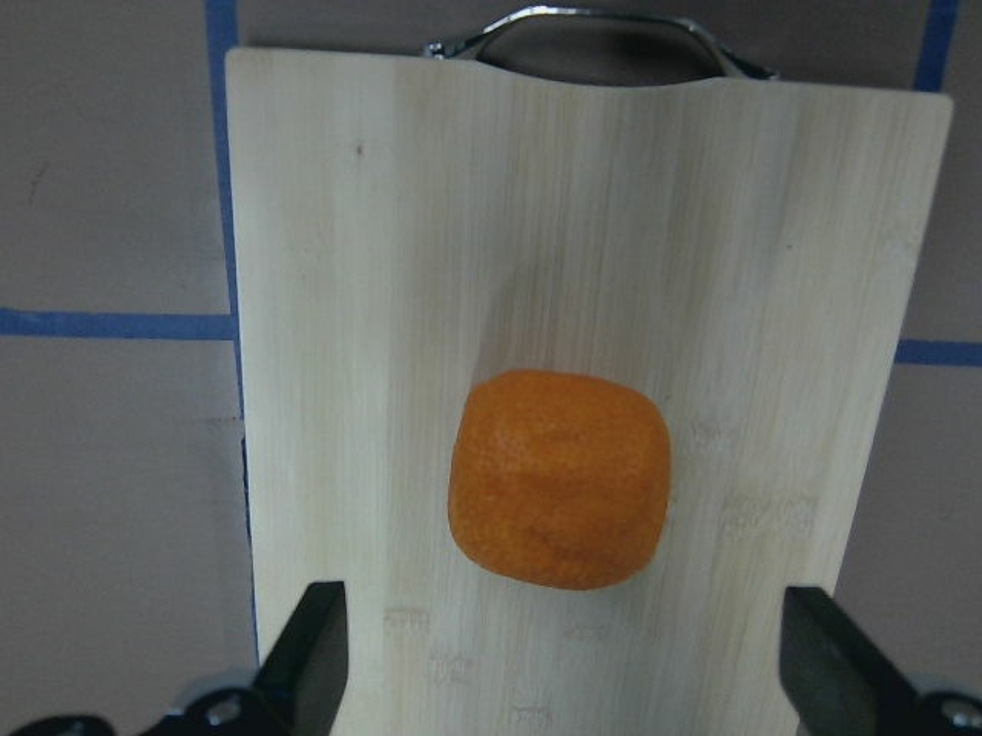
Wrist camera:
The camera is 0.251 m above the work surface.
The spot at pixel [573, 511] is 0.078 m above the work surface.
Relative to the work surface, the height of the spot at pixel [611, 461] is 0.072 m.
